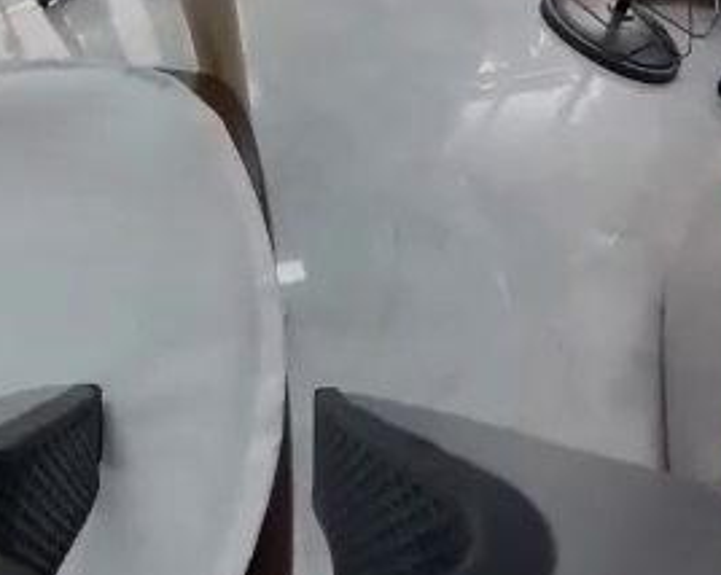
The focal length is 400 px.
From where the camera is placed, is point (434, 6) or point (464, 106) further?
point (434, 6)

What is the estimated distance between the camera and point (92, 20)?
94.0 centimetres

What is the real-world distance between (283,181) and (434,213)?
29.5 cm

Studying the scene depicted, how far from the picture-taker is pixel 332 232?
2.481 ft

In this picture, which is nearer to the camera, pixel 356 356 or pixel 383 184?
pixel 356 356

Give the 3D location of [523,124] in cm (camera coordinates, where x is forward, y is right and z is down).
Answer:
(93.2, 39.3, -35.2)

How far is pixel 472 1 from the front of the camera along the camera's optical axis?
1138 mm

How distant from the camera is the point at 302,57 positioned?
0.937 metres

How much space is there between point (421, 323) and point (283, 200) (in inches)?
13.07

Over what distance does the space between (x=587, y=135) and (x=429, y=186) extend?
45.9 cm

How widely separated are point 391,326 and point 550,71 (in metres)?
0.845

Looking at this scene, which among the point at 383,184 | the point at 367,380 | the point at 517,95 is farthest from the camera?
the point at 517,95

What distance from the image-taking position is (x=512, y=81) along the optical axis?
3.255 ft

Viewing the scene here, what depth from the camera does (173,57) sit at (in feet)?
2.942

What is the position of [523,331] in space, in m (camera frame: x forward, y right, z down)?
(0.737, 0.276, 0.079)

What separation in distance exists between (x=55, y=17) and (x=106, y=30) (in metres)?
0.305

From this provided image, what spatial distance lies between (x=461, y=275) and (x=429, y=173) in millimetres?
222

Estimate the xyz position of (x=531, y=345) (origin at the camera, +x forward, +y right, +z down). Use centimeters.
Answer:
(73.1, 28.7, 10.1)

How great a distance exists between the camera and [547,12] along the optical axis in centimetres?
113.3

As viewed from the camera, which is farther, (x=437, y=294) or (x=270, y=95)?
(x=270, y=95)

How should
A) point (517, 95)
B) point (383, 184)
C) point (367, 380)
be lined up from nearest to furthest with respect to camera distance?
point (367, 380), point (383, 184), point (517, 95)

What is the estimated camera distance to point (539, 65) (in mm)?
1038

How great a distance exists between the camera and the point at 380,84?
92.8 cm
